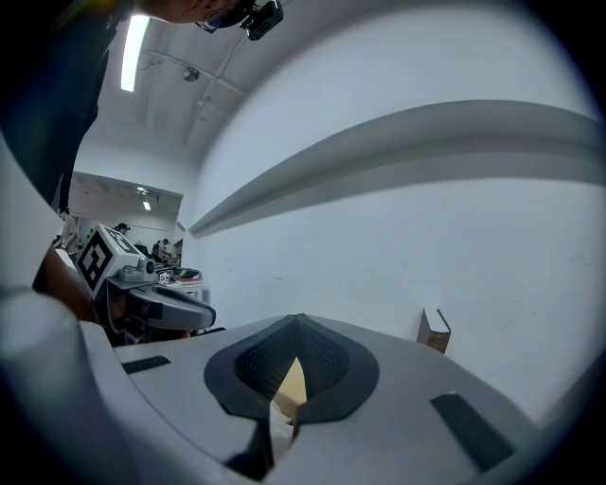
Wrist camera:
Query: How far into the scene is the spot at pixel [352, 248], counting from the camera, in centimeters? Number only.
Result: 48.8
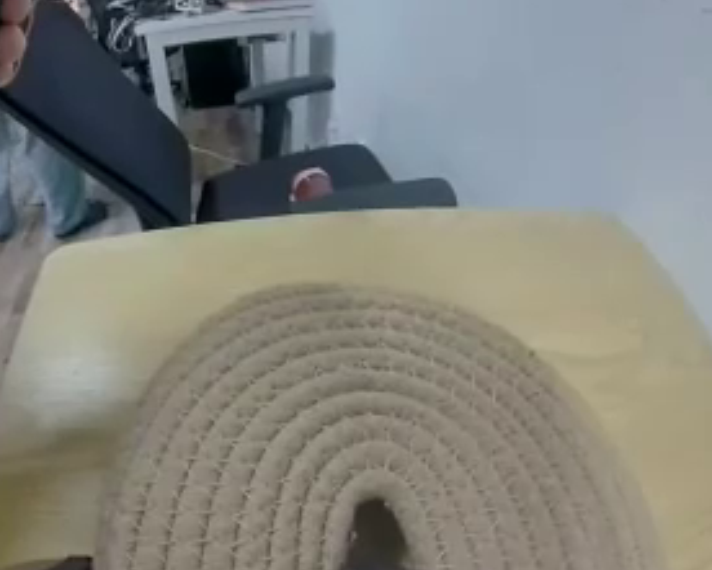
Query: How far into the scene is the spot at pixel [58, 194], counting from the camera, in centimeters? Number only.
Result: 117.7
